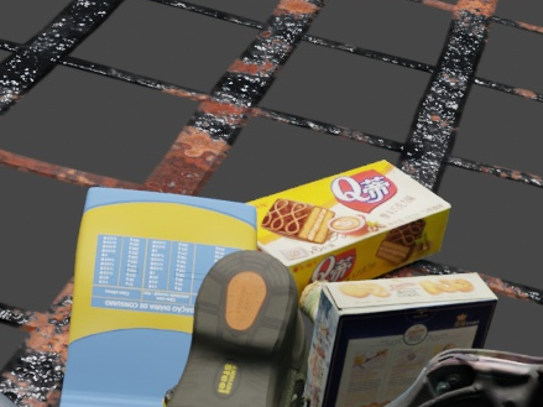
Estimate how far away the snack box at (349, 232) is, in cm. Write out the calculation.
Endpoints: (261, 250), (438, 195)
Real span ≈ 19.2 cm
Span in pixels = √((438 − 261)² + (250 − 195)²) = 185 px
Focal length ≈ 1130 px
Distance = focal length × real span ÷ span in pixels = 1130 × 19.2 ÷ 185 = 117.3 cm
